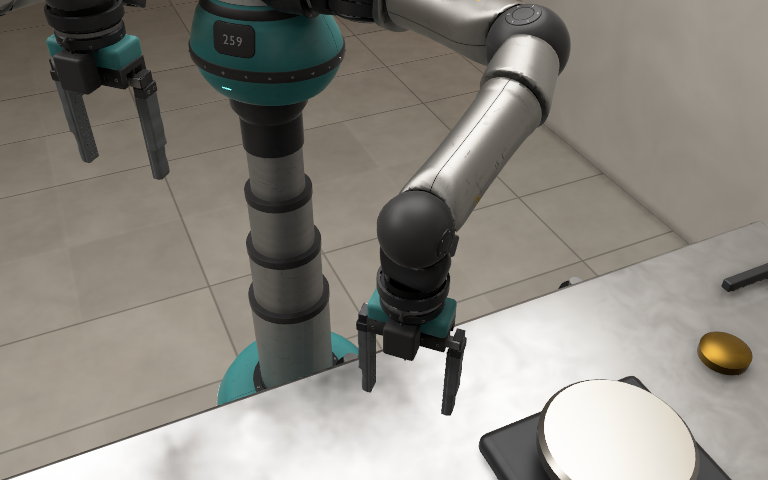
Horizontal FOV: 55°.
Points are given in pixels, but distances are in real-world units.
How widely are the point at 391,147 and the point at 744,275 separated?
2.076m

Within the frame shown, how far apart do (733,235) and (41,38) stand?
371.4 centimetres

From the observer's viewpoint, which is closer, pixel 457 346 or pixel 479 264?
pixel 457 346

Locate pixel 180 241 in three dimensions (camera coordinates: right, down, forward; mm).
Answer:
(-718, 5, 2590)

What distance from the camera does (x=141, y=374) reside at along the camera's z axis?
212.6cm

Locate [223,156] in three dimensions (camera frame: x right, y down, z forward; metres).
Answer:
(-0.658, -0.342, 3.010)

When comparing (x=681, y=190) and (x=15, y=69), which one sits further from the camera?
(x=15, y=69)

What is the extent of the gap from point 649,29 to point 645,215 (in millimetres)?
668

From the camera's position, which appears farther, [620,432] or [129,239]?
[129,239]

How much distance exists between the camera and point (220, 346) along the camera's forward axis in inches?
87.07

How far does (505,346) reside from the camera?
1.018 meters

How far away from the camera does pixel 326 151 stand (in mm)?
3045

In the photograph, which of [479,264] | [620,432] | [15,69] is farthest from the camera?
[15,69]

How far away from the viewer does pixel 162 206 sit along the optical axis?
2.746 m

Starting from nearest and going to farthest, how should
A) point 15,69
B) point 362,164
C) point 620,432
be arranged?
point 620,432 → point 362,164 → point 15,69

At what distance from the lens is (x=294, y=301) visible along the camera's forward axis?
138.2 cm

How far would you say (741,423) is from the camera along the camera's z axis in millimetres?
921

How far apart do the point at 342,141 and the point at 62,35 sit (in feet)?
8.017

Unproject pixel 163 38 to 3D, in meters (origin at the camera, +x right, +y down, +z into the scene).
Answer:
(-1.163, -1.063, 3.874)

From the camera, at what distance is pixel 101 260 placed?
2.509m

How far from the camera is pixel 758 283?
1.120m

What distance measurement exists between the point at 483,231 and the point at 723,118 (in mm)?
860

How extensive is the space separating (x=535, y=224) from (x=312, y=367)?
1405 mm
